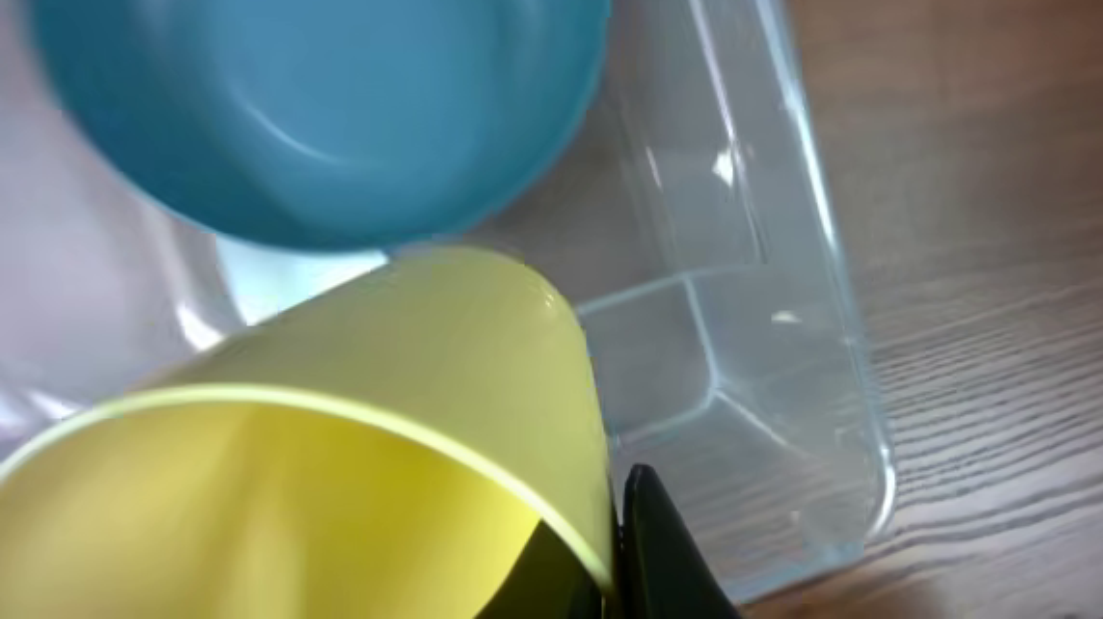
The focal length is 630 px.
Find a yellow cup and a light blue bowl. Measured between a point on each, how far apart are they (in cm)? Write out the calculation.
Yellow cup: at (328, 481), depth ≈ 12.8 cm
Light blue bowl: at (328, 78), depth ≈ 27.7 cm
Offset in the image plane ≈ 14.7 cm
Depth offset = 27.7 - 12.8 = 14.9 cm
Distance = √(offset in the image plane² + depth offset²) = √(14.7² + 14.9²) = 20.9 cm
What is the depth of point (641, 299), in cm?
33.1
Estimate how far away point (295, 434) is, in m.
0.126
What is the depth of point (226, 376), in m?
0.068
